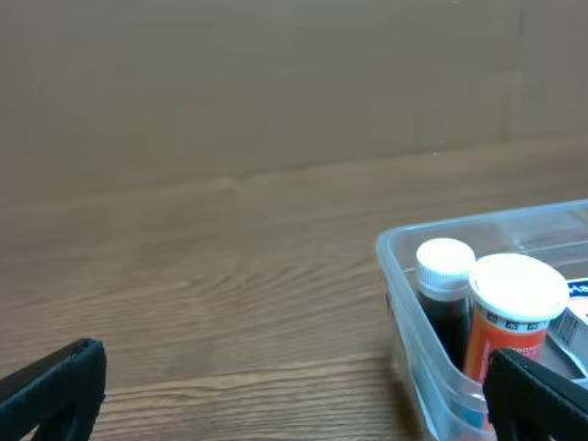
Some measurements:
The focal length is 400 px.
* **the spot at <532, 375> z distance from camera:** 7.8 cm
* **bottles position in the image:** <517, 312>
